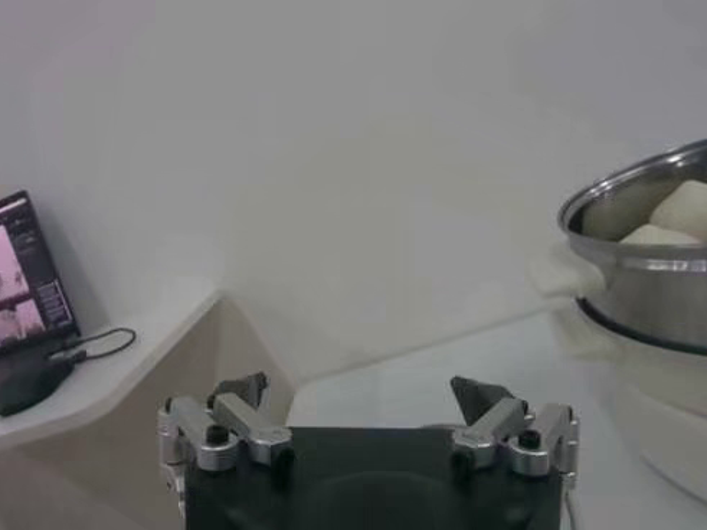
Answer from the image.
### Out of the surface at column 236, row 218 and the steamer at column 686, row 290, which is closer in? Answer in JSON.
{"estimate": "steamer at column 686, row 290"}

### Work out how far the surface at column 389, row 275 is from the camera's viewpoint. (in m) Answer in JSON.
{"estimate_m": 0.749}

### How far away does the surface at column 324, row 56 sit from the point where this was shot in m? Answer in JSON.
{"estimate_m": 0.679}

